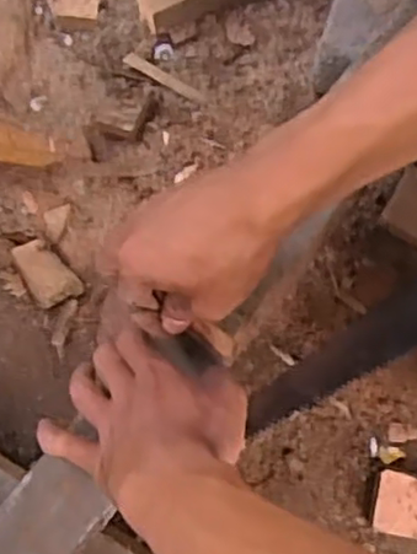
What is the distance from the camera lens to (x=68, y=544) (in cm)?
47.4

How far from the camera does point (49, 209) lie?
0.69 meters

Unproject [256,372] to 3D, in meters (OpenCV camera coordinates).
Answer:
(0.037, 0.077, 0.647)

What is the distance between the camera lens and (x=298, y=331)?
0.66m

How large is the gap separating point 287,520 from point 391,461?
1.179ft

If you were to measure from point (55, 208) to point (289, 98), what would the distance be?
22.6 cm

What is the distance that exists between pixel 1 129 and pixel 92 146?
0.08 metres

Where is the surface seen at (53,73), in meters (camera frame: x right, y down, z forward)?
(-0.143, -0.186, 0.737)

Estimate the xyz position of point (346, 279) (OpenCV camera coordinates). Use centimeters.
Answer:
(11.2, 0.3, 68.0)

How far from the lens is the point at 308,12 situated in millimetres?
769

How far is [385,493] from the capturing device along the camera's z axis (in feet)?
2.01

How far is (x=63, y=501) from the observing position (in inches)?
18.75

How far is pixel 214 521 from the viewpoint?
0.31 metres

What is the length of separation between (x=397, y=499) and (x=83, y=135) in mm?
402

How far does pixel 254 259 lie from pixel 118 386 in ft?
0.43

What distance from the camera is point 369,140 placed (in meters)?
0.36

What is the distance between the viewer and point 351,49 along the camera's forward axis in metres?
0.67

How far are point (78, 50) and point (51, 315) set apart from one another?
261mm
